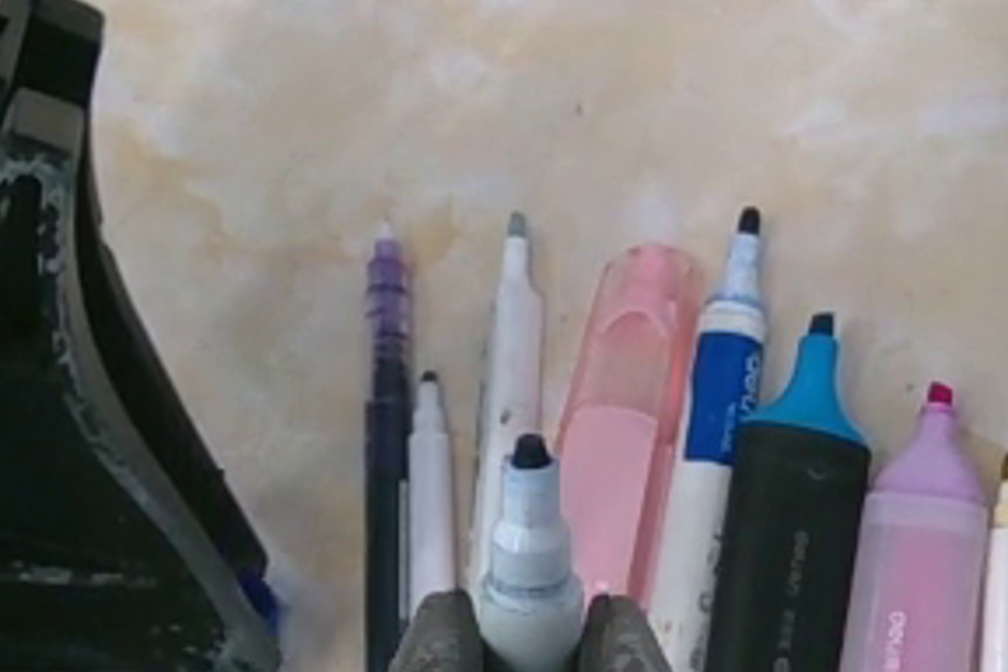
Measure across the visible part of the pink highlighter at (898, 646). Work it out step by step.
True size ≈ 2.3 cm
Endpoints: (849, 638), (973, 658)
Apparent size = √((973 − 849)² + (658 − 638)²) = 126 px
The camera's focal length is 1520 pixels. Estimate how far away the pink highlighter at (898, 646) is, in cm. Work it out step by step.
Depth = focal length × true size ÷ apparent size = 1520 × 2.3 ÷ 126 = 27.7 cm
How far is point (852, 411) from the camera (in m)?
0.311
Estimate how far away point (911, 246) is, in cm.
31.9
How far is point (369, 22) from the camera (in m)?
0.372
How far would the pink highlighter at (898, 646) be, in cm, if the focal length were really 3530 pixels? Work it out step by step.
Depth = focal length × true size ÷ apparent size = 3530 × 2.3 ÷ 126 = 64.4 cm
